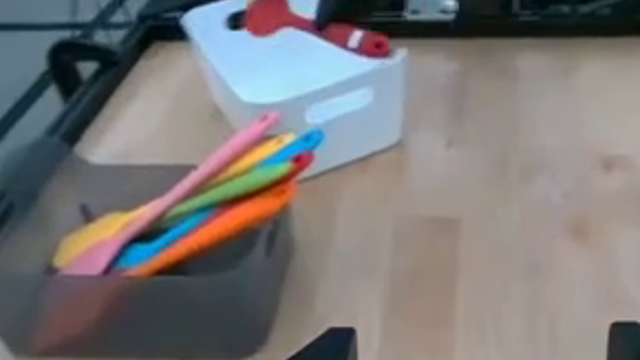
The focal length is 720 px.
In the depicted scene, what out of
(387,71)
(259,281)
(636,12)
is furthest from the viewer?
(636,12)

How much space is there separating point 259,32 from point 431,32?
0.617 feet

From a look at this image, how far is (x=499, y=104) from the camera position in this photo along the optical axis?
0.633 metres

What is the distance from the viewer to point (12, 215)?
1.676 ft

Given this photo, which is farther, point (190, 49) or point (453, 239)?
point (190, 49)

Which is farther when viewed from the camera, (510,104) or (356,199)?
(510,104)

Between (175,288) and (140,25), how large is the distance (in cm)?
47.4

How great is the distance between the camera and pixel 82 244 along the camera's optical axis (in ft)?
1.735

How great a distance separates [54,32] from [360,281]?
2.767 m

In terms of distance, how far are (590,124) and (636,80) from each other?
0.087 m

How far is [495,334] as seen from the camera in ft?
1.405

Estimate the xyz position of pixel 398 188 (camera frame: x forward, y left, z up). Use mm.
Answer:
(557, -63, -7)

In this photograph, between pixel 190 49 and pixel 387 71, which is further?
pixel 190 49

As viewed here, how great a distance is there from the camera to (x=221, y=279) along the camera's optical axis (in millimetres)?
390

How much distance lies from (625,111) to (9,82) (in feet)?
8.186

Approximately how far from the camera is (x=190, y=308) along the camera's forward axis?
0.411m

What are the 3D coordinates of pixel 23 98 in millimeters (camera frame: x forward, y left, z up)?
(2557, 982, 269)

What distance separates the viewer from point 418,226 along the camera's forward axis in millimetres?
518

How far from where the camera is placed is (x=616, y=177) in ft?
1.737

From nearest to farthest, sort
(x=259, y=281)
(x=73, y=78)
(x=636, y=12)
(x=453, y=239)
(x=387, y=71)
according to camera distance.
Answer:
1. (x=259, y=281)
2. (x=453, y=239)
3. (x=387, y=71)
4. (x=636, y=12)
5. (x=73, y=78)

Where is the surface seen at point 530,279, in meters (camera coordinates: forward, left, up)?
(0.461, -0.141, -0.066)

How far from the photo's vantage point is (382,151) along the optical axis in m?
0.600

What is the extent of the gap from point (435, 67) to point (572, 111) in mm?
148
